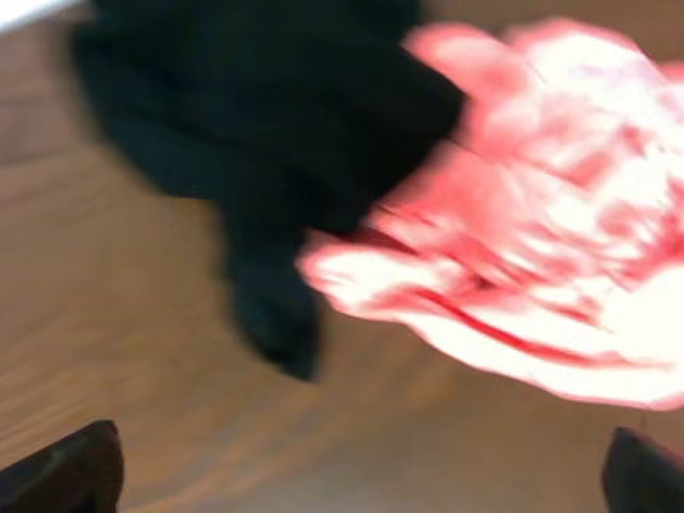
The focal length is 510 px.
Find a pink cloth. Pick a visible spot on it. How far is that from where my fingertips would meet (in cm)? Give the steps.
Where the fingertips would meet: at (361, 465), depth ≈ 9.5 cm
Pink cloth: at (612, 251), depth ≈ 27.2 cm
Forward = object depth − fingertip depth = 27.2 − 9.5 = 17.7 cm
Right of the fingertips ≈ 13.4 cm
Down from the fingertips ≈ -5.0 cm
Distance = √(forward² + right² + down²) = √(17.7² + 13.4² + (-5.0)²) = 22.8 cm
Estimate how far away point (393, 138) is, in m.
0.281
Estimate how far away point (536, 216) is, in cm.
27.6
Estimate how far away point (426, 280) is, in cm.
28.0
